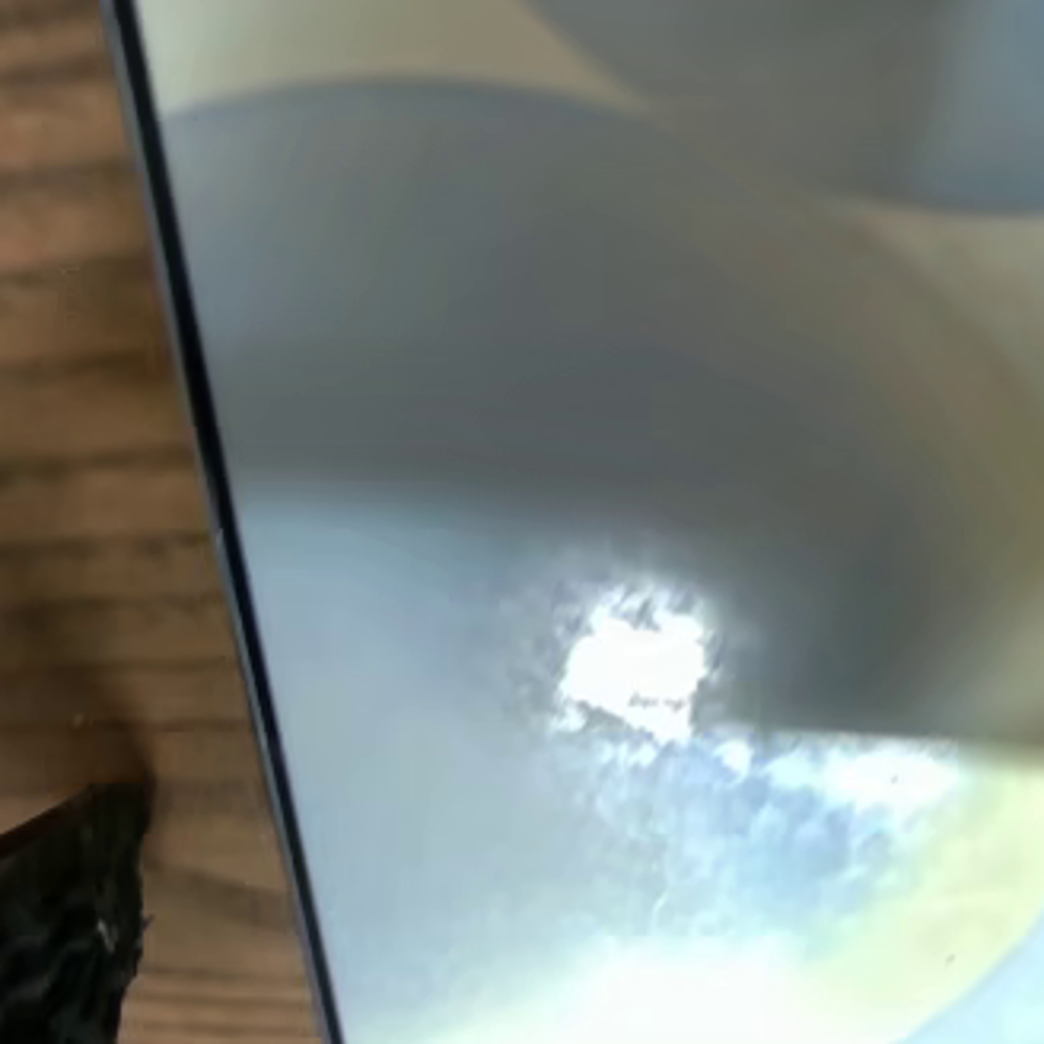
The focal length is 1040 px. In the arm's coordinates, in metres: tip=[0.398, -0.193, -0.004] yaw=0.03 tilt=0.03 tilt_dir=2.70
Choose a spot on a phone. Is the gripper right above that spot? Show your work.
Phone: at (768, 256)
Going straight down, the gripper lands at: (645, 858)
Offset right in the image: about 0.008 m
Offset up in the image: about 0.056 m
Image right, in the arm's axes = (cos(yaw), sin(yaw)) = (cos(0.03), sin(0.03)) = (1.000, 0.030)
Image up, in the arm's axes = (-sin(yaw), cos(yaw)) = (-0.030, 1.000)
Move = offset right * image right + offset up * image up = 0.008 * (1.000, 0.030) + 0.056 * (-0.030, 1.000) = (0.006, 0.056) m
New position = tip + move = (0.398, -0.193) + (0.006, 0.056) = (0.404, -0.137) m
Length of the move = sqrt(0.006^2 + 0.056^2) = 0.056 m
Lined up (within 0.02 m)? 0.056 >= 0.02, so no
